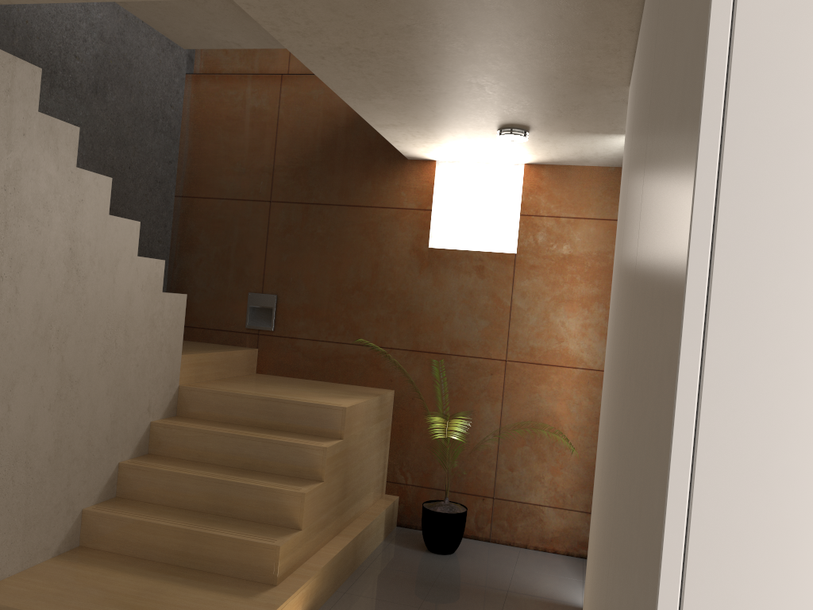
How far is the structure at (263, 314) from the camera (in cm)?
515.5
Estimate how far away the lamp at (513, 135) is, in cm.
390.0
